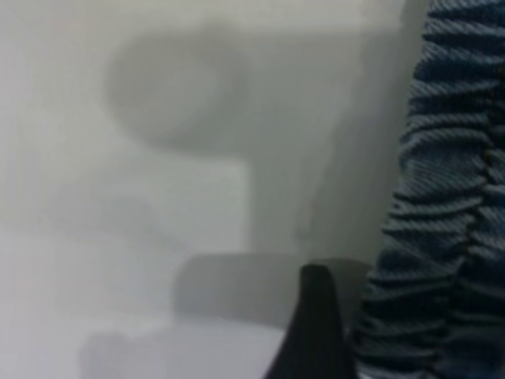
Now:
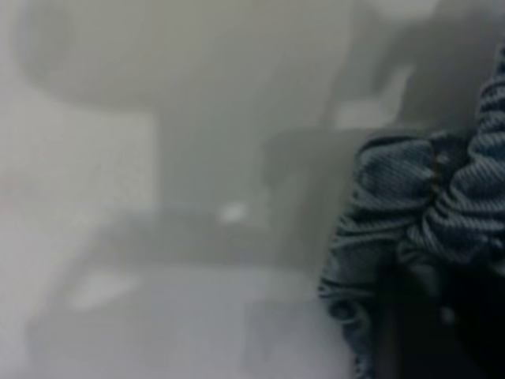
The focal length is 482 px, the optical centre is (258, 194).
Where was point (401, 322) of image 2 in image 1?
on the gripper
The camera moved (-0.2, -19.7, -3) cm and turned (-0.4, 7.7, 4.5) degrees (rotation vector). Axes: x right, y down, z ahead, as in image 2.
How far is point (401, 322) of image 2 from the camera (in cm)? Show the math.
Same point in image 1: it moves with the camera, so can't triangulate
Depth by eye ≈ 9.8 cm
